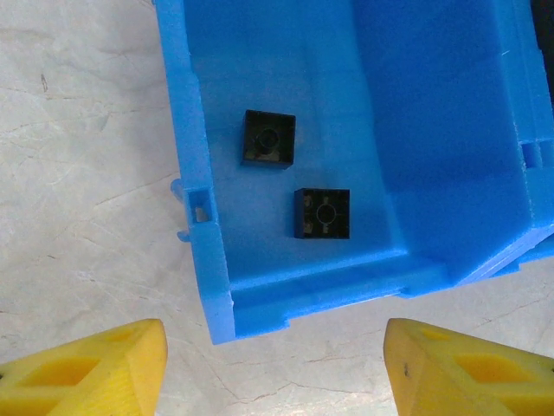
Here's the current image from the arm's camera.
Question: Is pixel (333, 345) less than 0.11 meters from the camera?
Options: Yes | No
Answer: No

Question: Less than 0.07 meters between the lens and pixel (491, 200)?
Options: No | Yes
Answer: No

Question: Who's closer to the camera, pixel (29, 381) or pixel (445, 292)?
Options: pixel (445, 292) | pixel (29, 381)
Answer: pixel (29, 381)

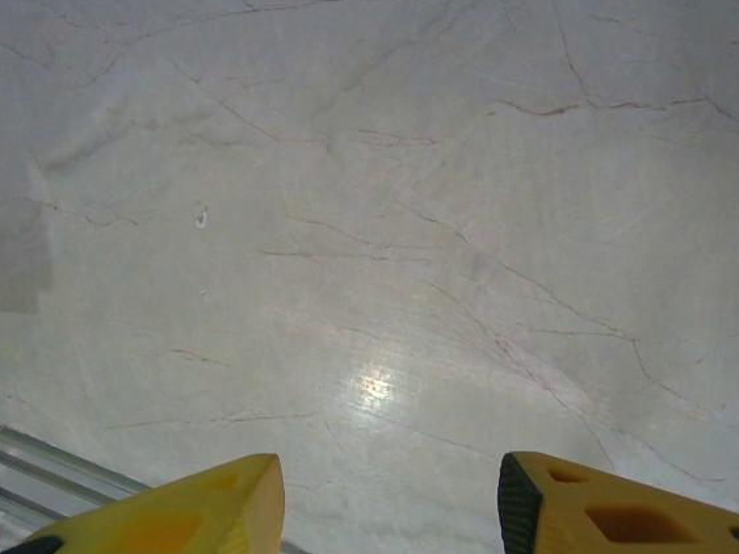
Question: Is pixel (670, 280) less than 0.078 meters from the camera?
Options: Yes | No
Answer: No

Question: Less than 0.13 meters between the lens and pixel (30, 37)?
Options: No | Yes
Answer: No

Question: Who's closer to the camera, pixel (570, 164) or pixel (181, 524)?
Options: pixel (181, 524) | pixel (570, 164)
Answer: pixel (181, 524)

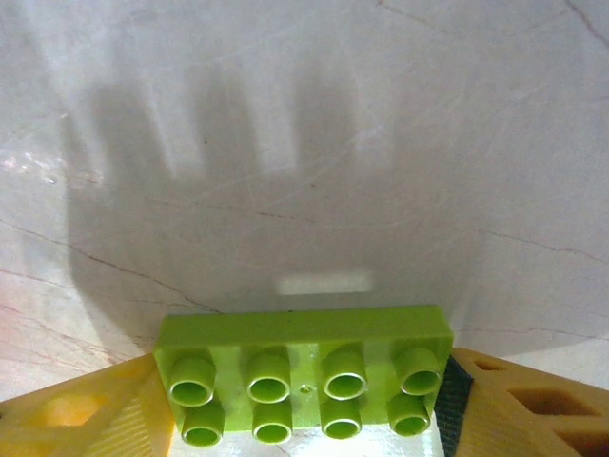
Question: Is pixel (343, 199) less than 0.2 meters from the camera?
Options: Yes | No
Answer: Yes

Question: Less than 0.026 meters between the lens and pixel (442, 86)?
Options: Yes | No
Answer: No

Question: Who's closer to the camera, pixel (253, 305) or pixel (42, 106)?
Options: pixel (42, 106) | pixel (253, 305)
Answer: pixel (42, 106)

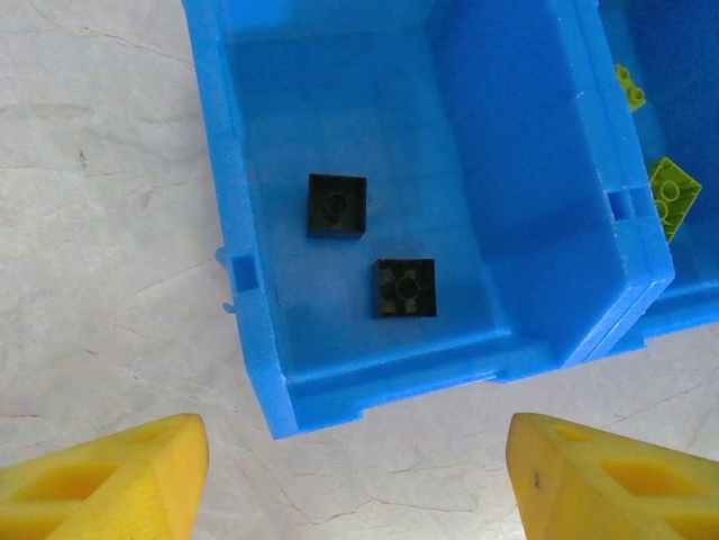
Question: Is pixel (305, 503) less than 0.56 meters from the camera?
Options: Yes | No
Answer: Yes

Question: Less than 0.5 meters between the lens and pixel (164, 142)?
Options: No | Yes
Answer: Yes

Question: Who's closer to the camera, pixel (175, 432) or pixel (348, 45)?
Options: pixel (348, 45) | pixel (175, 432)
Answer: pixel (175, 432)

